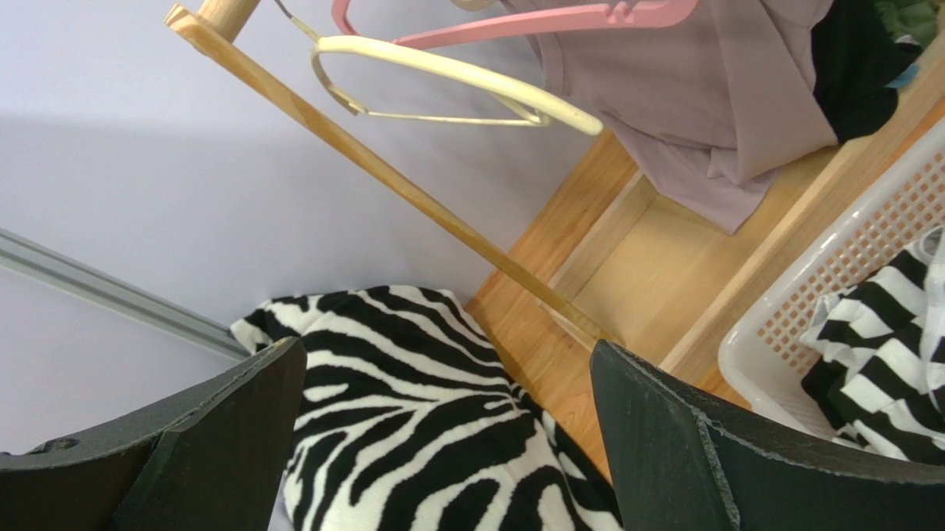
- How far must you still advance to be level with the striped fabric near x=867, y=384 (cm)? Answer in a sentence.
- Only counting the approach direction, the striped fabric near x=867, y=384 is forward of the fingertip plane by 10.0 centimetres.
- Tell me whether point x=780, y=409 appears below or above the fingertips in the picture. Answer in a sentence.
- In the picture, point x=780, y=409 is below the fingertips.
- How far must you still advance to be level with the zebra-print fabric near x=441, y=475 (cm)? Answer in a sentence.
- Only counting the approach direction, the zebra-print fabric near x=441, y=475 is forward of the fingertip plane by 9.8 centimetres.
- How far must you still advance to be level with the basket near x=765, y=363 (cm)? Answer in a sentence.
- Only counting the approach direction, the basket near x=765, y=363 is forward of the fingertip plane by 16.3 centimetres.
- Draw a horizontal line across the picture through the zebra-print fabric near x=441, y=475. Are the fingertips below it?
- No.
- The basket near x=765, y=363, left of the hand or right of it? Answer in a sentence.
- To grasp the basket near x=765, y=363, the jaws have to slide right.
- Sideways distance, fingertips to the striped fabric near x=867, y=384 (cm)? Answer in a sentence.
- The off-center distance of the striped fabric near x=867, y=384 from the gripper centerline is 30.1 centimetres to the right.
